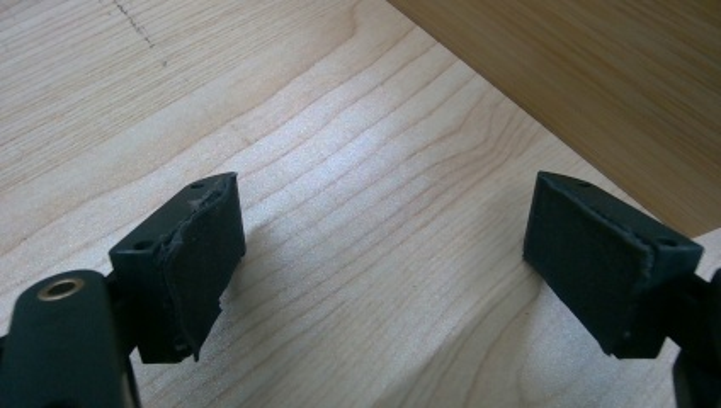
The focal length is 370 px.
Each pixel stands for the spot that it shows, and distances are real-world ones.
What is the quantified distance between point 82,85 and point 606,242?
0.16m

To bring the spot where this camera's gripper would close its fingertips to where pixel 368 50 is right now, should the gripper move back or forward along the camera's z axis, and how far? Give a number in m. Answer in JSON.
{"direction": "forward", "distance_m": 0.020}

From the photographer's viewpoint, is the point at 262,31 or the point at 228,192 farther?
the point at 262,31

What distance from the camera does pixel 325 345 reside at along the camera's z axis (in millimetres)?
90

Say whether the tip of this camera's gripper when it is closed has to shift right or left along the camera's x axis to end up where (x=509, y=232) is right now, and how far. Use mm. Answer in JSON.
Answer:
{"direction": "right", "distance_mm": 32}

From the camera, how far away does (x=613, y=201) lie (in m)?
0.07

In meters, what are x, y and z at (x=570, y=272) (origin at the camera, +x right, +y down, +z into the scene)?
(0.044, 0.014, 0.077)

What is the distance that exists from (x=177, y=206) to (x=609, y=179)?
0.12 m

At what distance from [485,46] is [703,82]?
0.06m

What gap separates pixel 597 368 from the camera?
89 millimetres

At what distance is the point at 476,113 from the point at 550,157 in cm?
2.6

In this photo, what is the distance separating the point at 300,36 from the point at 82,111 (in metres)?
0.08

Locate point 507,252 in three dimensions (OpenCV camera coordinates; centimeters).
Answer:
(4.0, 1.3, 10.1)

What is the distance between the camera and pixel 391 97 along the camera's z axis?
122 mm

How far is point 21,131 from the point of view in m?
0.12

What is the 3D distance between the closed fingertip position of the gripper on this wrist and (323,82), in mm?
50

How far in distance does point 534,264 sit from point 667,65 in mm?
54

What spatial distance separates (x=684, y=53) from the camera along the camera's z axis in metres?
0.08

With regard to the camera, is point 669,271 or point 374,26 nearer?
point 669,271

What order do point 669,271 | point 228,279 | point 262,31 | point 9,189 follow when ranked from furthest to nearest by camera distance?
point 262,31
point 9,189
point 228,279
point 669,271

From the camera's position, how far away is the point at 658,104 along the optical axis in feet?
0.28

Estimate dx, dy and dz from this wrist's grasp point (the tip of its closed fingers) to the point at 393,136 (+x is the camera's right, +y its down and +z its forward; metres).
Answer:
(0.000, -0.023, 0.004)

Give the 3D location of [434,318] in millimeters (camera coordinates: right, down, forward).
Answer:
(19, 29, 93)

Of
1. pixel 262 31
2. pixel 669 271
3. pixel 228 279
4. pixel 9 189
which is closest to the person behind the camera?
pixel 669 271

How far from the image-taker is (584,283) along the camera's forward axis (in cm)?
7.3

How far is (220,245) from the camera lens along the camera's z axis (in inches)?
3.05

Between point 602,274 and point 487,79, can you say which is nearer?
point 602,274
